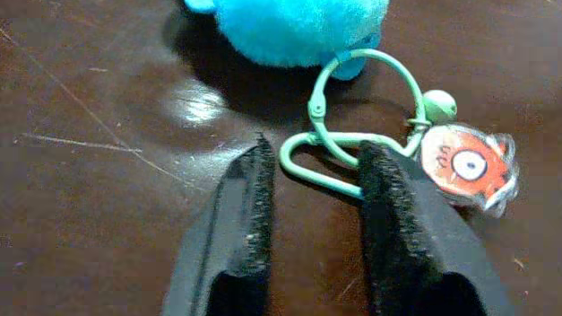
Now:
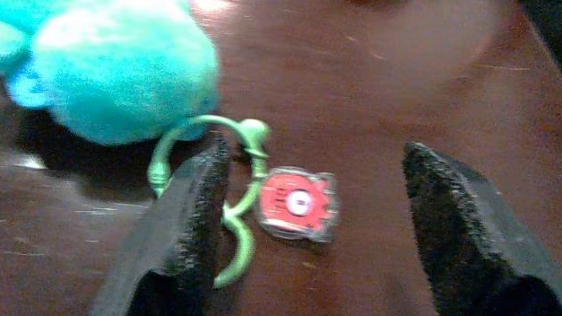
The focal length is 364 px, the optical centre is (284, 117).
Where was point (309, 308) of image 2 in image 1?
hidden
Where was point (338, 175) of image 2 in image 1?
[516, 143]
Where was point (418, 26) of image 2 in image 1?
out of view
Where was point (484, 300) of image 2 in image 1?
on the gripper
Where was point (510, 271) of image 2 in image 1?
on the gripper
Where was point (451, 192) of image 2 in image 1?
on the gripper
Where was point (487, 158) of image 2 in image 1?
out of view
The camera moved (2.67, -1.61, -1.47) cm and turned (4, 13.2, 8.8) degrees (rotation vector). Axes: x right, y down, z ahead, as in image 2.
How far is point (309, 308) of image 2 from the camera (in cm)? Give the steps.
Same point in image 1: hidden, so can't triangulate
Depth ≈ 11.6 cm
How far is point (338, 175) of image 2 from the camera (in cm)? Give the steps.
Same point in image 1: (516, 143)
Lens distortion: small
Corrected for the turn = (516, 143) rotated by (-4, -13.2, -8.8) degrees = (415, 138)
Parallax in x = 415 - 338 = 77 px
Pixels from centre = 415 - 284 = 131 px
Depth = (focal length * move right - pixels from centre * move ahead) / parallax = (364 * 2.67 - 131 * (-1.47)) / 77 = (971.88 - (-192.57)) / 77 = 1164.45 / 77 = 15.1 cm
